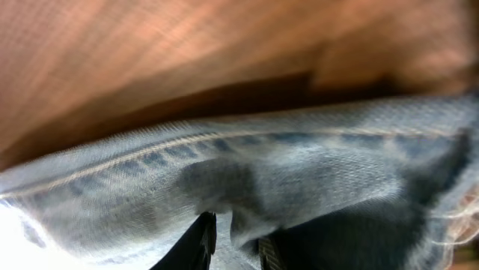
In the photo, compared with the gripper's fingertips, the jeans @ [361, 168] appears higher.
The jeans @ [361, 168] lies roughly 54 millimeters from the fingertips.
